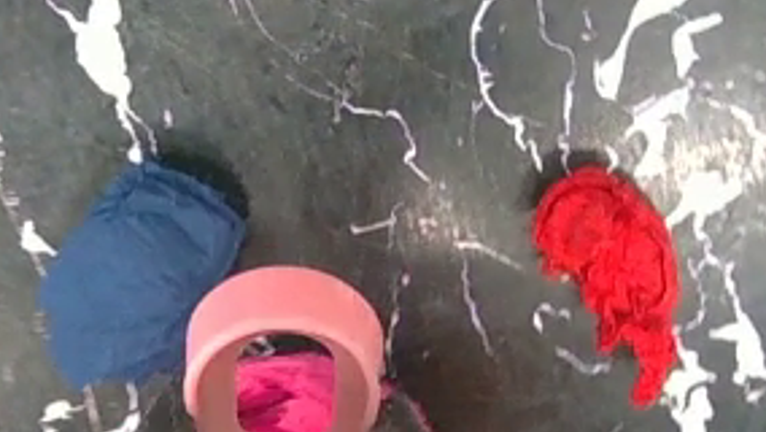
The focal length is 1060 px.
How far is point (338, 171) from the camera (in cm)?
24.1
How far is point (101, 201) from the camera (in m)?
0.235
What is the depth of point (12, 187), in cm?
25.4
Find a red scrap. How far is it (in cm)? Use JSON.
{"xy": [602, 236], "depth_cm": 22.0}
